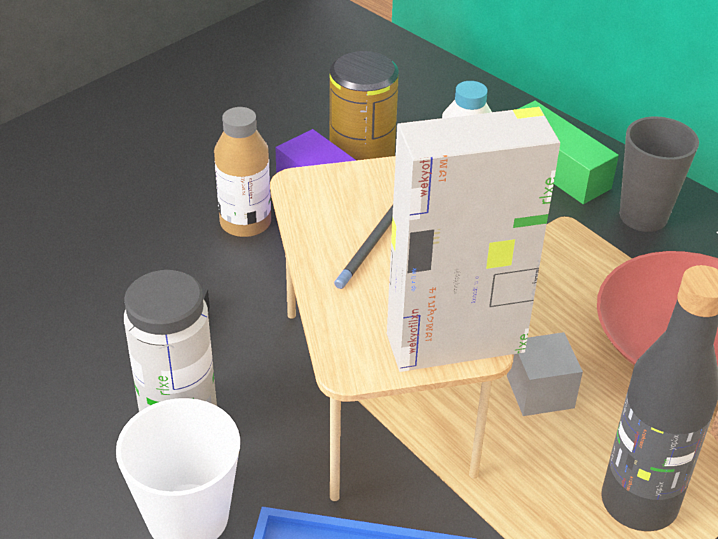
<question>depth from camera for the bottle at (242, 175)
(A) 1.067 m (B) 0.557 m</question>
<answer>(A)</answer>
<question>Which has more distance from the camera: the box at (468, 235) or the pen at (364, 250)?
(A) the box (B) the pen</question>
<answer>(B)</answer>
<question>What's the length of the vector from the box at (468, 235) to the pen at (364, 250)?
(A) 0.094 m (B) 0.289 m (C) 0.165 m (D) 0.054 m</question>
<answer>(C)</answer>
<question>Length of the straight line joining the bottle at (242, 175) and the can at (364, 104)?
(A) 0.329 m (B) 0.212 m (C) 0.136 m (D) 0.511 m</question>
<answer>(C)</answer>
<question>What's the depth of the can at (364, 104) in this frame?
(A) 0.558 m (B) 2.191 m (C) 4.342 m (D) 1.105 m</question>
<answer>(D)</answer>
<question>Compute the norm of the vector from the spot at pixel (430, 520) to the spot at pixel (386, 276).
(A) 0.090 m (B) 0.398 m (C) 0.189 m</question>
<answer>(C)</answer>
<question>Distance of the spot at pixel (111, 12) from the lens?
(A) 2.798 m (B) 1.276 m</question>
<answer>(B)</answer>
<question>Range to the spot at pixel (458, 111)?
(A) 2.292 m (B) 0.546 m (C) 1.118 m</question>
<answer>(C)</answer>
